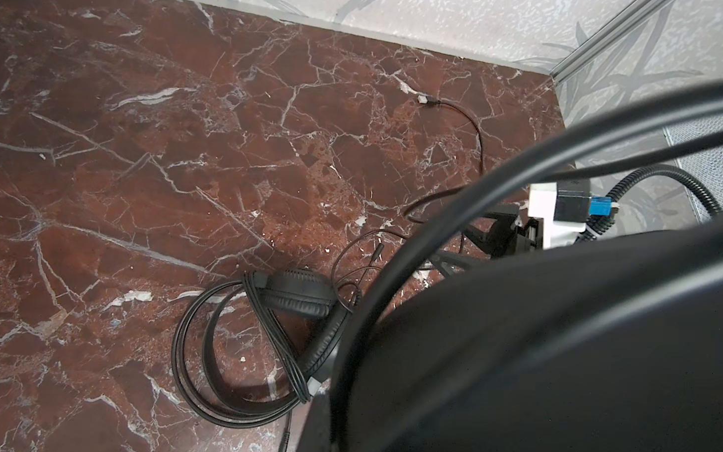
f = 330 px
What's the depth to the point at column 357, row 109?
62.9 centimeters.
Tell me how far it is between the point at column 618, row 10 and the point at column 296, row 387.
96.9 centimeters.
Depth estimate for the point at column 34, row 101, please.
43.3 centimeters.
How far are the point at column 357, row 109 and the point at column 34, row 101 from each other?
48.4 centimeters.
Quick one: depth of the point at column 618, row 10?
76.8 centimeters.
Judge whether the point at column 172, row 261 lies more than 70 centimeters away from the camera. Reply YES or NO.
NO.
